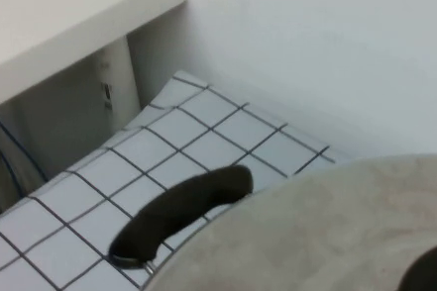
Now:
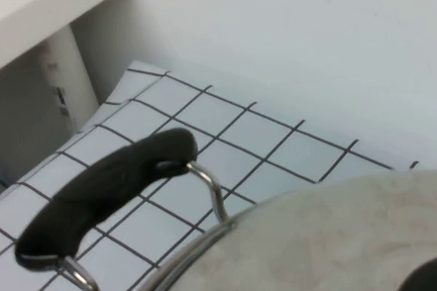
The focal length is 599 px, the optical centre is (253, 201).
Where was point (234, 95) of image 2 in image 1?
[267, 115]
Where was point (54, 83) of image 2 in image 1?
[103, 80]
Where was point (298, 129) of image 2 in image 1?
[323, 154]
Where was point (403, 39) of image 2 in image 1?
[427, 92]
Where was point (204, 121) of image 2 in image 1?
[239, 135]
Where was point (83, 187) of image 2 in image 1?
[165, 205]
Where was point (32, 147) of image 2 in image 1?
[68, 131]
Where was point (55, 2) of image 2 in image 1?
[119, 12]
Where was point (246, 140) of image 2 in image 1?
[275, 158]
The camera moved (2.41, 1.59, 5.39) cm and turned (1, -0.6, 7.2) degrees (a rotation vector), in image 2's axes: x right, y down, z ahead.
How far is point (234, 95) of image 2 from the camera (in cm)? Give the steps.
In image 1: (267, 115)
Lens distortion: small
Without the rotation = (267, 115) rotated by (-1, 0.6, -7.2) degrees = (263, 124)
Shift in x = 263 - 234 = 29 px
Pixels from centre = 263 - 253 = 10 px
Depth = (focal length · move right - pixels from centre · move ahead) / shift = (599 · 2.41 - 10 · 5.39) / 29 = (1443.59 - 53.9) / 29 = 1389.69 / 29 = 47.9 cm
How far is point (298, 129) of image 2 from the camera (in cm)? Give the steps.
In image 1: (323, 154)
Lens distortion: small
Without the rotation = (323, 154) rotated by (-1, 0.6, -7.2) degrees = (323, 156)
Shift in y = 156 - 129 = 27 px
Pixels from centre = 156 - 201 = -45 px
Depth = (focal length · move down - pixels from centre · move ahead) / shift = (599 · 1.59 - (-45) · 5.39) / 27 = (952.41 - (-242.55)) / 27 = 1194.96 / 27 = 44.3 cm
